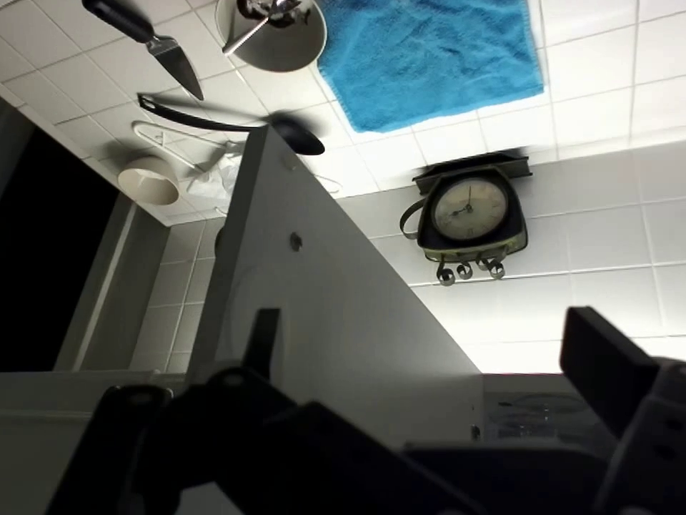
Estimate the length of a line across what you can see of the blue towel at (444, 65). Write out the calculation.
Physical span ≈ 31.9 cm
Opposite edges: (318, 65), (538, 65)
Span in pixels = 538 − 318 = 220 px
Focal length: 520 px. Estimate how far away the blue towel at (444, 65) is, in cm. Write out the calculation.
Depth = focal length × physical span / span in pixels = 520 × 31.9 / 220 = 75.4 cm
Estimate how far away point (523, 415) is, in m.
0.533
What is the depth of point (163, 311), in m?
1.208
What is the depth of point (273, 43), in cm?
74.6
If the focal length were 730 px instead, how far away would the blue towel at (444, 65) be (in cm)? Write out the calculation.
Depth = focal length × physical span / span in pixels = 730 × 31.9 / 220 = 105.8 cm
